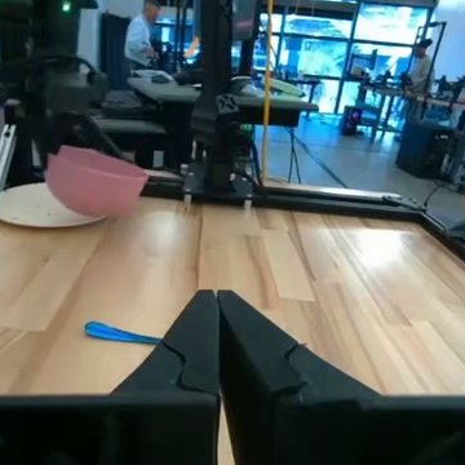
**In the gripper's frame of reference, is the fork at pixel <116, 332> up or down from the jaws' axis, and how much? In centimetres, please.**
down by 17.0

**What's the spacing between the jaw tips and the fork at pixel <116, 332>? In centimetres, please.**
30.8

